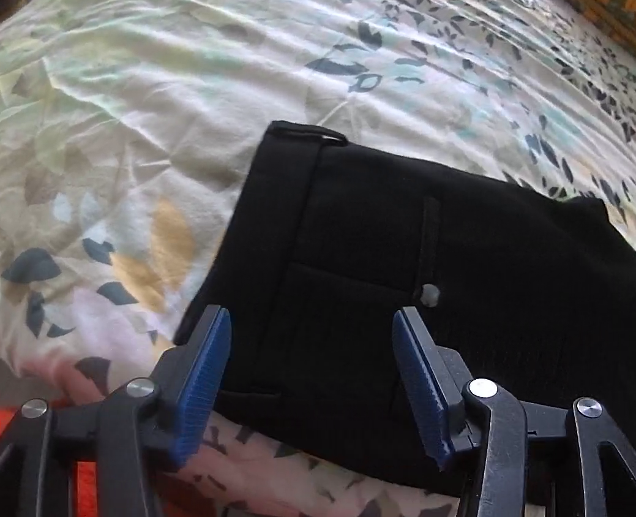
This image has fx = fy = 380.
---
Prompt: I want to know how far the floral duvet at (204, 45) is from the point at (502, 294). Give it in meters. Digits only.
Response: 0.32

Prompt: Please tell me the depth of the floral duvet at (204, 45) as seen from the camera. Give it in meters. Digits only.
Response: 0.30

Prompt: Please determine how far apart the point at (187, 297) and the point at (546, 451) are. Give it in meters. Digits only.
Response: 0.18

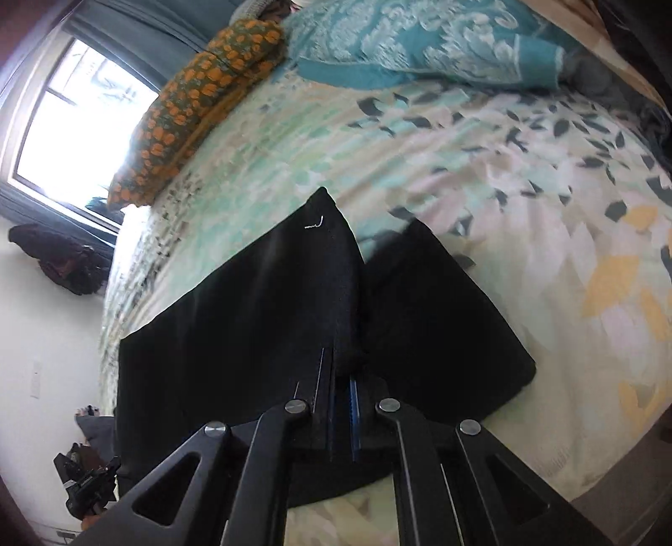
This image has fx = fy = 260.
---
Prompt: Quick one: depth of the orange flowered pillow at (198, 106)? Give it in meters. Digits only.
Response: 0.62

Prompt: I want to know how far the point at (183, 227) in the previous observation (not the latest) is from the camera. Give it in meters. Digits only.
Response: 0.22

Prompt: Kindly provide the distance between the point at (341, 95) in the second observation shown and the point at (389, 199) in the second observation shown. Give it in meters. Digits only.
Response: 0.28

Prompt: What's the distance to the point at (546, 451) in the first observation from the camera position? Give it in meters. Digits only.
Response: 0.07

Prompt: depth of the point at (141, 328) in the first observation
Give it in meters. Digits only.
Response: 0.18

